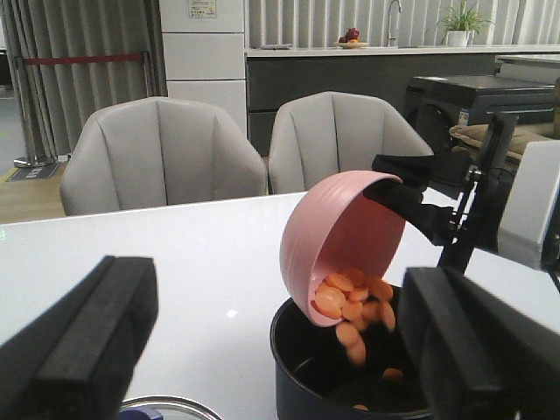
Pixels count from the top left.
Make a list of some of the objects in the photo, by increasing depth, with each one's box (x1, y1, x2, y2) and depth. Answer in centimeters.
1. orange carrot slice: [346, 337, 367, 368]; 35.4 cm
2. orange carrot slice: [335, 322, 361, 347]; 35.6 cm
3. orange carrot slice: [341, 301, 362, 320]; 35.9 cm
4. orange carrot slice: [362, 301, 382, 324]; 36.5 cm
5. orange carrot slice: [380, 301, 396, 332]; 36.5 cm
6. orange carrot slice: [347, 285, 369, 302]; 36.7 cm
7. orange carrot slice: [325, 273, 354, 291]; 37.4 cm
8. orange carrot slice: [367, 276, 394, 301]; 37.6 cm
9. orange carrot slice: [340, 268, 366, 286]; 38.7 cm
10. black pot: [270, 299, 432, 420]; 43.7 cm
11. beige chair: [60, 97, 268, 215]; 113.3 cm
12. beige chair: [269, 92, 433, 193]; 124.8 cm

